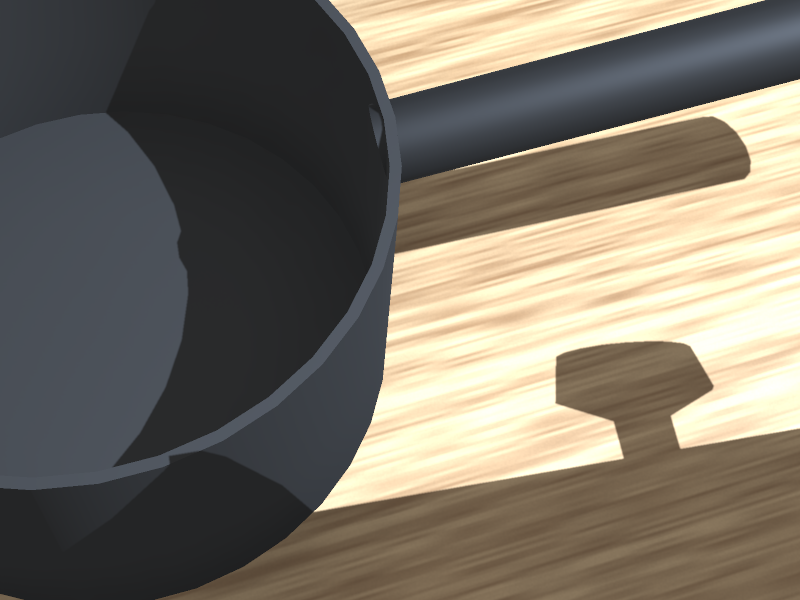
[request] Do you think the point at (x=236, y=63) or the point at (x=748, y=30) is closer to the camera?
[reply] It's the point at (x=748, y=30).
[request] what is distance of the point at (x=99, y=555) to the camera
Give it in mm.
[reply] The depth is 416 mm.
[request] Work out whether the point at (x=82, y=476) or the point at (x=361, y=199) is the more distant one.
[reply] The point at (x=361, y=199), it's more distant.
[request] Need depth of the point at (x=42, y=534) from the camera. Give it in mm.
[reply] Somewhere near 399 mm.
[request] I'd like the distance from the camera to the point at (x=93, y=27). Give it in mm.
[reply] The depth is 490 mm.
[request] Using depth, how far is the point at (x=99, y=555) from the point at (x=236, y=63) (mm)?
[reply] Approximately 156 mm.
